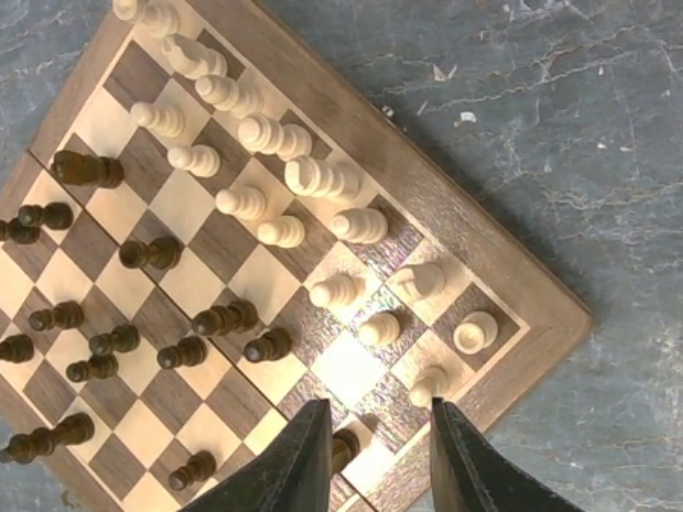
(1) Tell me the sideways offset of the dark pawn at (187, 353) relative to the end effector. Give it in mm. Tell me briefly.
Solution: Roughly 100 mm to the left for the dark pawn at (187, 353).
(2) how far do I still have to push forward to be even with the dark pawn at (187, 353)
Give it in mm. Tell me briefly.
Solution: That'd be 128 mm.
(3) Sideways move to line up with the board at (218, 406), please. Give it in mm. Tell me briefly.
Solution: 88 mm to the left.
